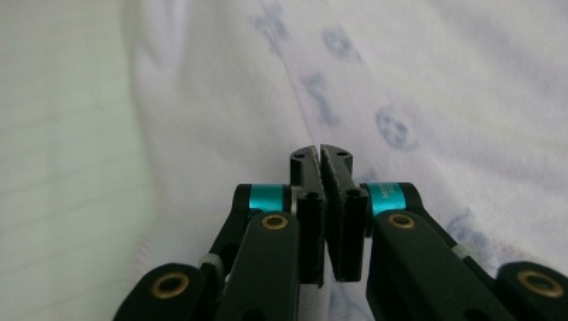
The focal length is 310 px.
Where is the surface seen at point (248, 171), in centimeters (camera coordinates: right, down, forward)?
(-1.6, 0.5, 13.7)

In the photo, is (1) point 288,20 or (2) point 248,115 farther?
(1) point 288,20

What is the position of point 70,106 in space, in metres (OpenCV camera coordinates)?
(-0.124, -0.031, 0.178)

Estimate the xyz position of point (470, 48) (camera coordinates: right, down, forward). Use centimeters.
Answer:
(12.0, -7.2, 19.6)

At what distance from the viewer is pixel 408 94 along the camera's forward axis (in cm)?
17.9

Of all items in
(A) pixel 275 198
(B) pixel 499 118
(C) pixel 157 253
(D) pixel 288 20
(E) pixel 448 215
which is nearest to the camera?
(A) pixel 275 198

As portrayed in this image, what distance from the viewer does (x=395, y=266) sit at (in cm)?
6.0

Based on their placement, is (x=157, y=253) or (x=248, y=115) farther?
(x=248, y=115)

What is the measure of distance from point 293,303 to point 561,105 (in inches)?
8.08

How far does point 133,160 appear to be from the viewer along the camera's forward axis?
0.158m

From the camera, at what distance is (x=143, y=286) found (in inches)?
2.13

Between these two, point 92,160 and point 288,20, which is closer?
point 92,160

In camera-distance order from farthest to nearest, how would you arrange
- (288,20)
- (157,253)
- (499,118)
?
(288,20) > (499,118) > (157,253)

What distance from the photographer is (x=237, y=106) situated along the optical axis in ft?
0.527

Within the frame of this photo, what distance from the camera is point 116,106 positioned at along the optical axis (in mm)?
177

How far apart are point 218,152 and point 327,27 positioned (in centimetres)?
12.2

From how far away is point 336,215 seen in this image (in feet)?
0.277

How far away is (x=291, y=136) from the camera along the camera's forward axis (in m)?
0.147

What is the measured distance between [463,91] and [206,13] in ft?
0.524

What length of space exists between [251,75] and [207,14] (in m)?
0.053

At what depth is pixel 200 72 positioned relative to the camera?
0.173m

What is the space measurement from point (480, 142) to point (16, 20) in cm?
31.6
